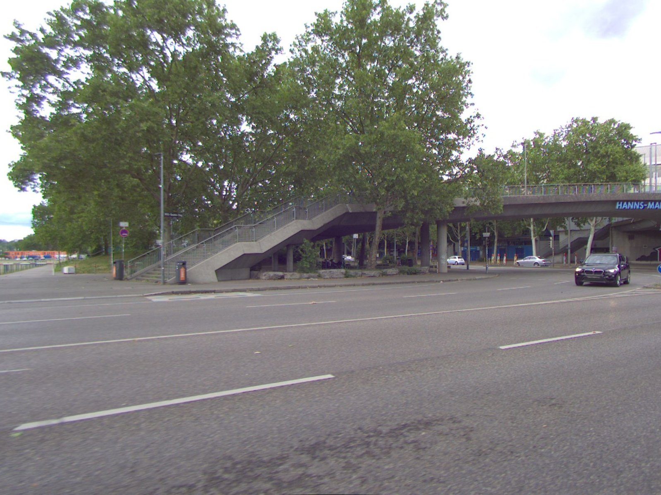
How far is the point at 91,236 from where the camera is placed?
50214 millimetres

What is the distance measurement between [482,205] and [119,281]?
71.8ft

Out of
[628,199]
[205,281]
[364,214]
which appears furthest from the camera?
[628,199]

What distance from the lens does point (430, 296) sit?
524 inches

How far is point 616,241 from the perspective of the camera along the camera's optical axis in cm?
6228

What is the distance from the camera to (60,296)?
553 inches

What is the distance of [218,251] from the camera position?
2103cm

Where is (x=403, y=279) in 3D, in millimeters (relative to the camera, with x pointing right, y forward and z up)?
(4159, 23188, -1762)

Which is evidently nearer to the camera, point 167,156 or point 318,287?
point 318,287

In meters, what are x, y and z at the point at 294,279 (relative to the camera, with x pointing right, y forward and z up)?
(-1.78, 20.15, -1.54)

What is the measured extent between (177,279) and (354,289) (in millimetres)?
8504

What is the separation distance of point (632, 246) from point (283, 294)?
65.8m

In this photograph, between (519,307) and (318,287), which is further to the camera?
(318,287)

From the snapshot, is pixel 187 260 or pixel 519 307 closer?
pixel 519 307

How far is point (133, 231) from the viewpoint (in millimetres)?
41930

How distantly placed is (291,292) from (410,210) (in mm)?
11222

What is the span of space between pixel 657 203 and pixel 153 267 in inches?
1612

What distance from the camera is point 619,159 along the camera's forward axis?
181 feet

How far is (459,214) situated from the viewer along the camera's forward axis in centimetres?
3319

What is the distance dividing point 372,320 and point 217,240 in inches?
764

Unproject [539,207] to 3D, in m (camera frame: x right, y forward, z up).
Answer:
(17.65, 34.16, 3.26)

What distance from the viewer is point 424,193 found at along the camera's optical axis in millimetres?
23380

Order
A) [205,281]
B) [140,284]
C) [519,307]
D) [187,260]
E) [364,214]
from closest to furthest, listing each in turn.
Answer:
1. [519,307]
2. [140,284]
3. [205,281]
4. [187,260]
5. [364,214]
